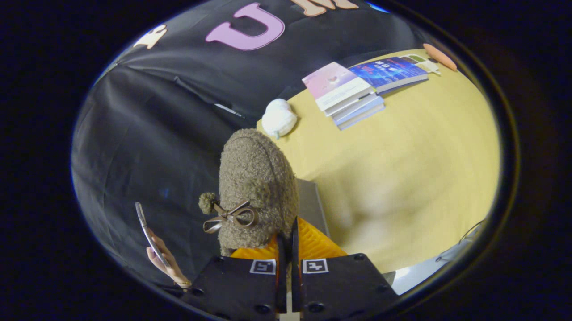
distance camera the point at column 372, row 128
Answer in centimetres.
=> Maybe 33.9 cm.
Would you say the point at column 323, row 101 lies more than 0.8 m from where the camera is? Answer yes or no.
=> no
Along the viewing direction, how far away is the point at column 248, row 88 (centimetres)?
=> It's 64.6 cm away.
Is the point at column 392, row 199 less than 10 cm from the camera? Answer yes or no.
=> no
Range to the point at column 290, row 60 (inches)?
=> About 20.5 in from the camera.
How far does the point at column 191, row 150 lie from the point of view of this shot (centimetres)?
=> Roughly 51.7 cm from the viewpoint.
